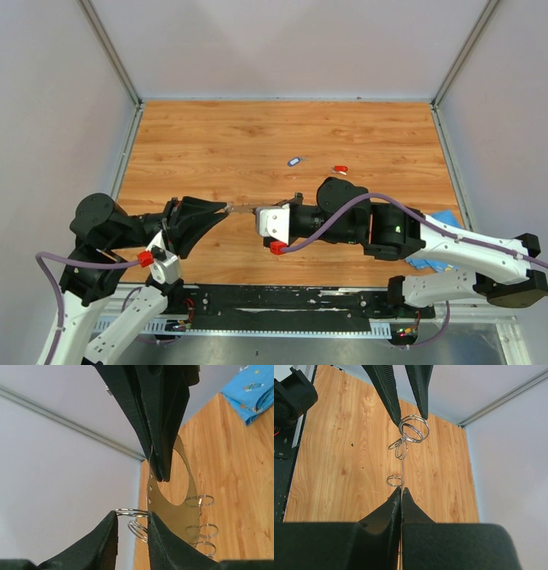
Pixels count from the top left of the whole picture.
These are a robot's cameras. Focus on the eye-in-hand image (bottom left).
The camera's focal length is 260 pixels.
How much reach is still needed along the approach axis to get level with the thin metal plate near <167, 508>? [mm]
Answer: approx. 27 mm
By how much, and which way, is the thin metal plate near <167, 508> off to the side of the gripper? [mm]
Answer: right: 26 mm
